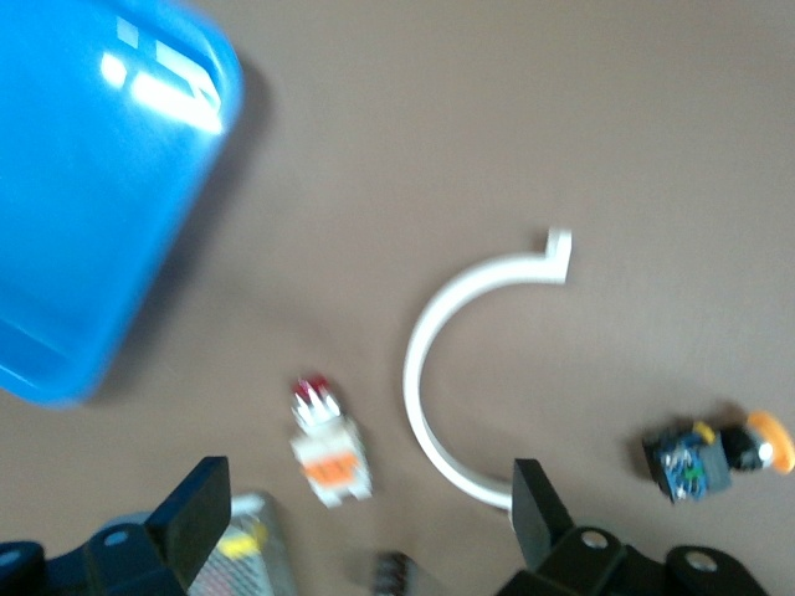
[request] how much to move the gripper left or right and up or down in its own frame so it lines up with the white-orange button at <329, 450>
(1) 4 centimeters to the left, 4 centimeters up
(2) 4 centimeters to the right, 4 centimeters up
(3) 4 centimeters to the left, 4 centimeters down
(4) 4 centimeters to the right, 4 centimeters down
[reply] (3)
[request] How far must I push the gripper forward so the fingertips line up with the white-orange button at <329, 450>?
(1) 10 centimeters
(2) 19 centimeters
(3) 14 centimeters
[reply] (3)
